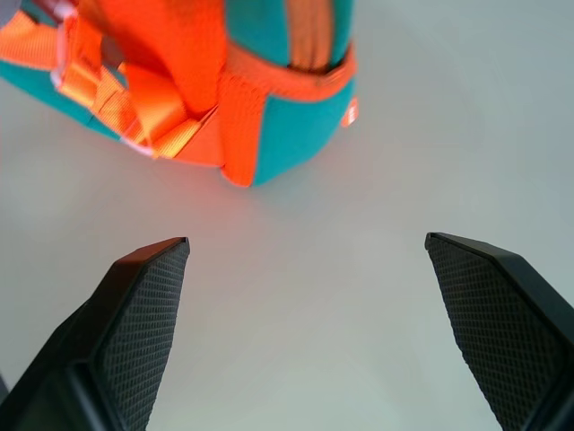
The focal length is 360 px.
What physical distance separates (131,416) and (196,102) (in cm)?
11.1

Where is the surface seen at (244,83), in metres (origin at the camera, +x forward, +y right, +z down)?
(0.119, -0.013, -0.045)

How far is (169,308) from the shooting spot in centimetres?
8.8

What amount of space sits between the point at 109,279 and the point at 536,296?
0.270 ft

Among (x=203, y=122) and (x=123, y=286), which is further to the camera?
(x=203, y=122)

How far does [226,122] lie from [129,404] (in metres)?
0.102

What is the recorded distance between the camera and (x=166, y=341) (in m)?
0.085

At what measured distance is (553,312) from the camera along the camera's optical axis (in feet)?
0.200

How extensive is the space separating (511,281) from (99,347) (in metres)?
0.076

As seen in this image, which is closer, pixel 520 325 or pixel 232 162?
pixel 520 325

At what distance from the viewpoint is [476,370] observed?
7.9cm

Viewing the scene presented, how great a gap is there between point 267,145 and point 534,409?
118 mm

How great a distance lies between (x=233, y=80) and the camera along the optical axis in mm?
120

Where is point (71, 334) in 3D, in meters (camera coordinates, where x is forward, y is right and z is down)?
(0.060, -0.036, 0.020)

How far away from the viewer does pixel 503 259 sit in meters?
0.074

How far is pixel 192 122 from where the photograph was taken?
0.148 meters

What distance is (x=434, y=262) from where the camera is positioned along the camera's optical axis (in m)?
0.101

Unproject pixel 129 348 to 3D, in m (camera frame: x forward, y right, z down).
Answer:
(0.065, -0.028, 0.025)

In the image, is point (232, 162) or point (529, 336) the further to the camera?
point (232, 162)

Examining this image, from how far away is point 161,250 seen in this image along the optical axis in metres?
0.087

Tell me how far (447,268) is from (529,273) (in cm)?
2.4
